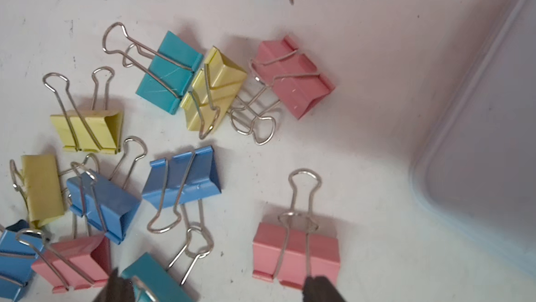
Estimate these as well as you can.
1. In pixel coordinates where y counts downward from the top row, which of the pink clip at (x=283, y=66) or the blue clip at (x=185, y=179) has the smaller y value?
the pink clip
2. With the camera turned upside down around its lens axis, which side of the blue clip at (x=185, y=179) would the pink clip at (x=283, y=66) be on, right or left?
left
